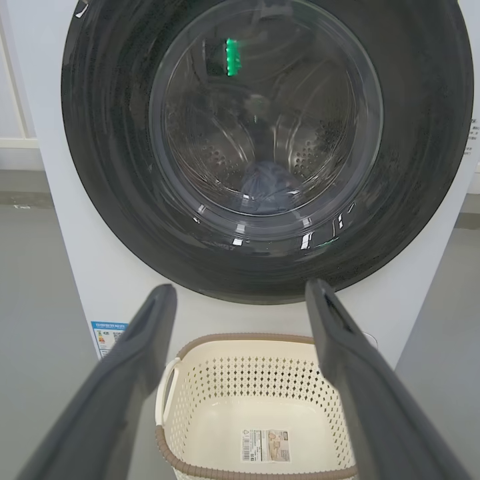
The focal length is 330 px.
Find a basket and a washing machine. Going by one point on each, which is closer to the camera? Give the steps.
Basket: at (249, 412), depth ≈ 56.8 cm
Washing machine: at (261, 127), depth ≈ 44.3 cm
Comparison: 44.3 < 56.8
Closer to the camera: washing machine
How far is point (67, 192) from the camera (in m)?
0.453
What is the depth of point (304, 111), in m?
0.427
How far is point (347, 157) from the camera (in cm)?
44.1
